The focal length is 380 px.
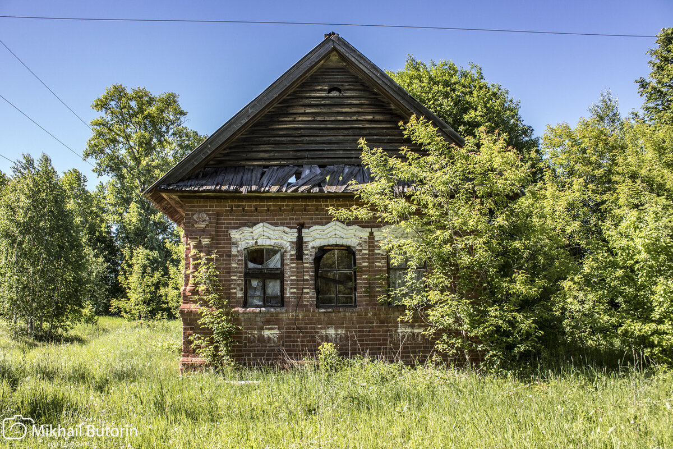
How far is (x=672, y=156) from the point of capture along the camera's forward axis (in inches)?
504

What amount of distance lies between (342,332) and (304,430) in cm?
323

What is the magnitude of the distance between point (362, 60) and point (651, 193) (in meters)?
8.97

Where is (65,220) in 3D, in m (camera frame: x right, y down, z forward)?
(-9.76, -0.15, 13.82)

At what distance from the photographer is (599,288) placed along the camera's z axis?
24.6 feet

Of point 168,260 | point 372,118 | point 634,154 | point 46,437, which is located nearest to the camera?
point 46,437

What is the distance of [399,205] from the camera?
6680 mm

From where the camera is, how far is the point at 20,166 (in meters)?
13.5

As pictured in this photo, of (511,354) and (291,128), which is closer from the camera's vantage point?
(511,354)

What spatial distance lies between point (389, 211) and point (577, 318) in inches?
176

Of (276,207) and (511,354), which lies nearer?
(511,354)

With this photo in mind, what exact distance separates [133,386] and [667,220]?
32.4 ft

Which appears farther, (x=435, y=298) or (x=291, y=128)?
(x=291, y=128)

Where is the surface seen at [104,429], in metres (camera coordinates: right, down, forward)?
(-2.78, 2.44, 4.58)

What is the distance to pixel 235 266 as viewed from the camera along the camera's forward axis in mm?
7918

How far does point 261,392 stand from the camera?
588 centimetres

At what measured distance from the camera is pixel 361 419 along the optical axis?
4.90 metres

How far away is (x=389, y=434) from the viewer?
446 cm

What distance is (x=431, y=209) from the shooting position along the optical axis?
661 cm

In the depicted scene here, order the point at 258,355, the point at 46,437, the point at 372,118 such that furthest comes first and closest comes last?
the point at 372,118, the point at 258,355, the point at 46,437

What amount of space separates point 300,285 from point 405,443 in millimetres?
4109

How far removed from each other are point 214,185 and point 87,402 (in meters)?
4.23

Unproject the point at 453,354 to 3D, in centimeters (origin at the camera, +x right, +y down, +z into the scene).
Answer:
(238, 266, 782)
